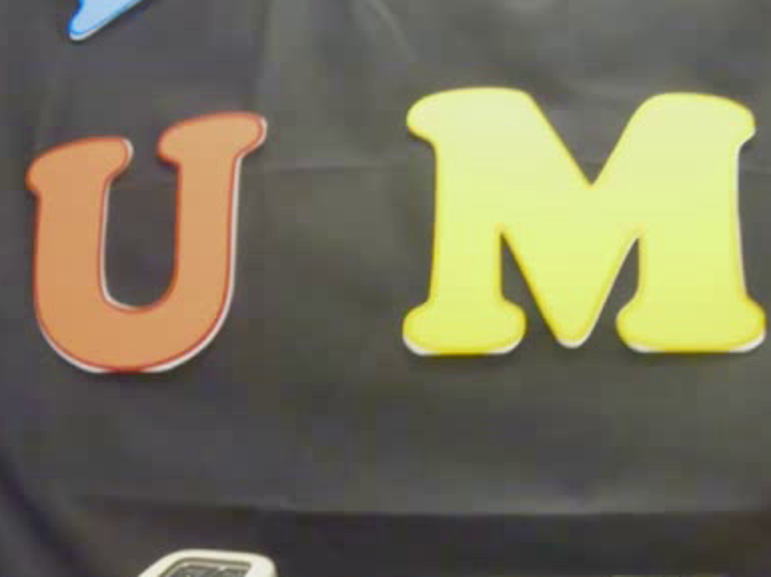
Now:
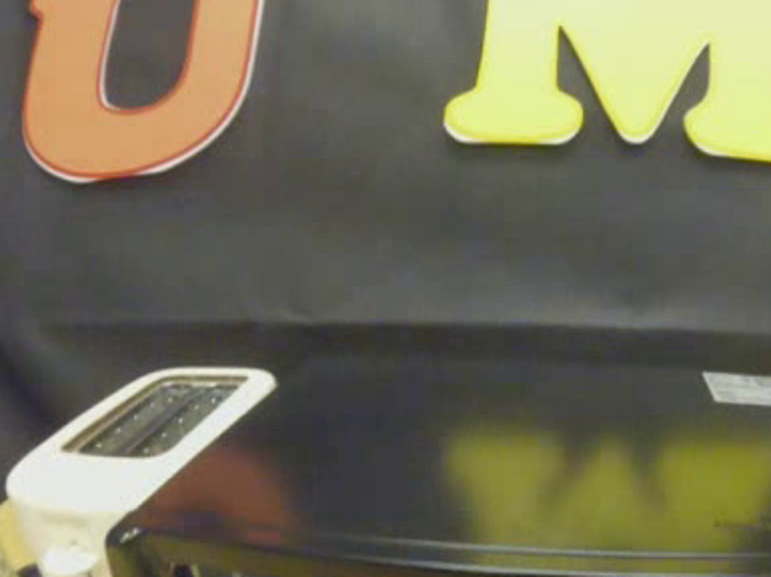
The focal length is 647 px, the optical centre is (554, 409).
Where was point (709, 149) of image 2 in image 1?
[641, 346]
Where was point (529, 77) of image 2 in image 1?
[475, 286]
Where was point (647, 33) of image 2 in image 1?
[581, 231]
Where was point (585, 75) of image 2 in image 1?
[525, 281]
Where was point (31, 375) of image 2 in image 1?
[63, 536]
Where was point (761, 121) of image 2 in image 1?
[689, 312]
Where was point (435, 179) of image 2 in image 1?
[399, 386]
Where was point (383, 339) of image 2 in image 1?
[365, 523]
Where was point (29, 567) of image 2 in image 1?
out of view
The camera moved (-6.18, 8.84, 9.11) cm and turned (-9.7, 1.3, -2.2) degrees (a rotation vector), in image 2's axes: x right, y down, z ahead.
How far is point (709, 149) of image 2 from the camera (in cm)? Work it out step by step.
Match in image 1: (641, 346)
Lens distortion: too large to triangulate
Depth ≈ 51.4 cm
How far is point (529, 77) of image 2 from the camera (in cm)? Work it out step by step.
Match in image 1: (475, 286)
Lens distortion: too large to triangulate
Depth ≈ 48.9 cm
